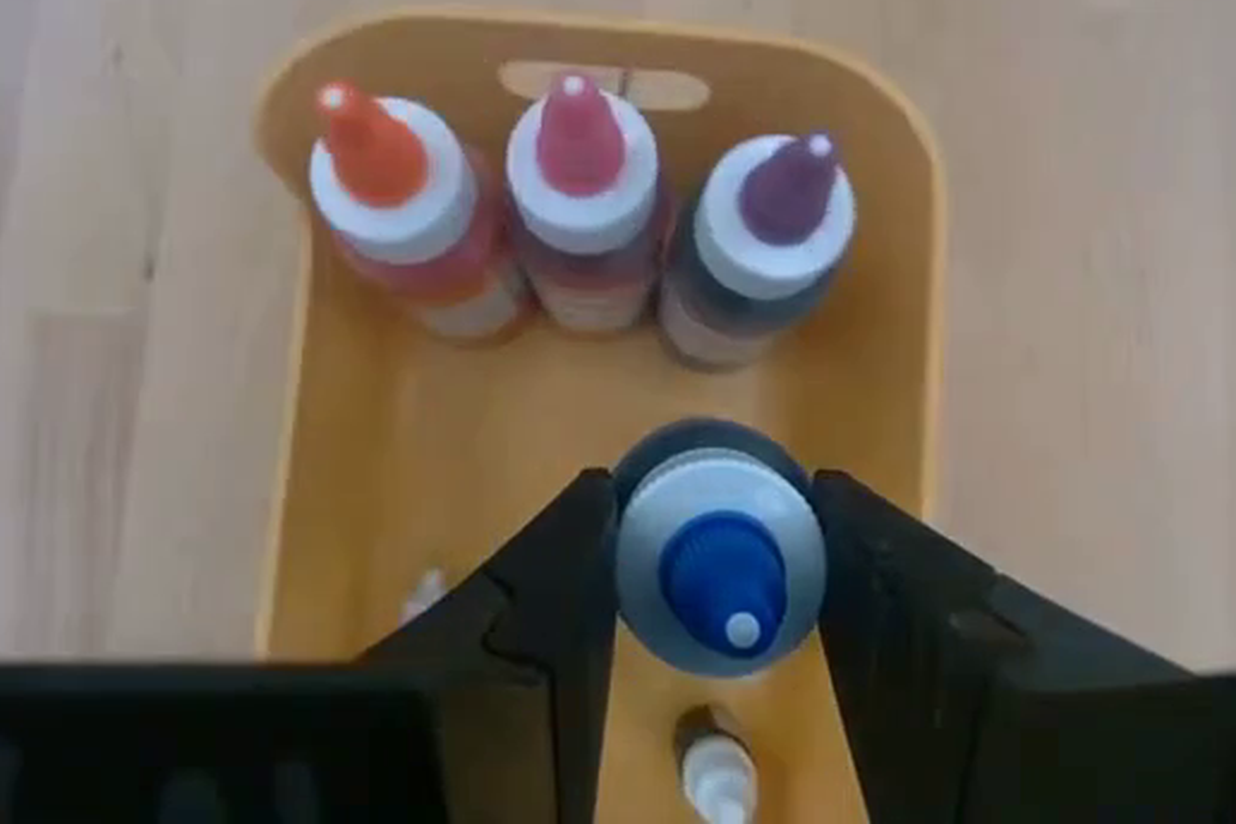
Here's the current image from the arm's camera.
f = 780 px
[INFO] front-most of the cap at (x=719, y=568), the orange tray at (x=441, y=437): The cap.
